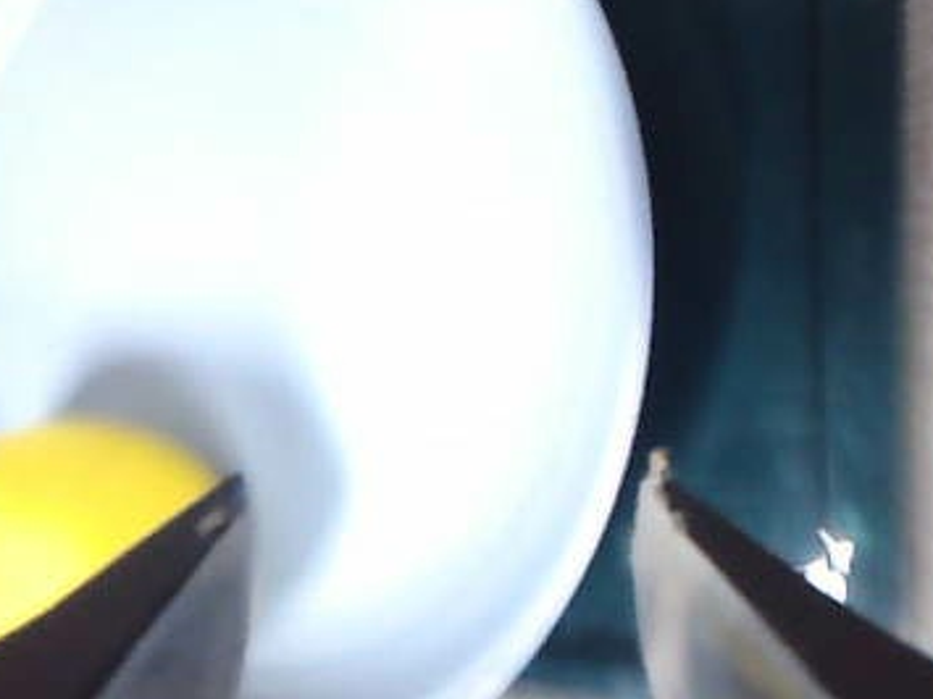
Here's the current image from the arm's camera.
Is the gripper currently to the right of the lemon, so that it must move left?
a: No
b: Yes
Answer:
b
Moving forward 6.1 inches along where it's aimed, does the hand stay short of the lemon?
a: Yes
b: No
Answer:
b
